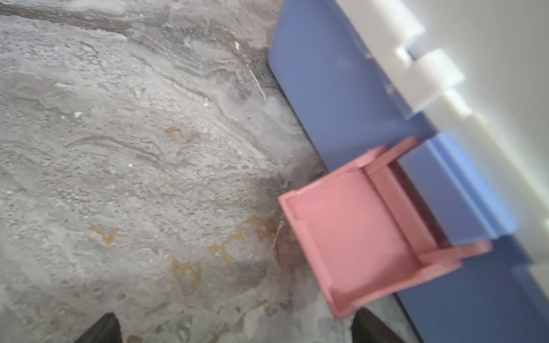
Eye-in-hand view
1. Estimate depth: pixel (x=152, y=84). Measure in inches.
5.8
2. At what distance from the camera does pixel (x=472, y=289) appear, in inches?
3.9
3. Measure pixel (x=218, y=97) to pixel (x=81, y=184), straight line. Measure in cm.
9.1
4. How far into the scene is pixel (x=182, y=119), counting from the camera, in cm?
14.5
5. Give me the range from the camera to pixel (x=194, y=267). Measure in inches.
4.6
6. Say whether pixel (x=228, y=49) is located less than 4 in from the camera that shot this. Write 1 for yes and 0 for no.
0
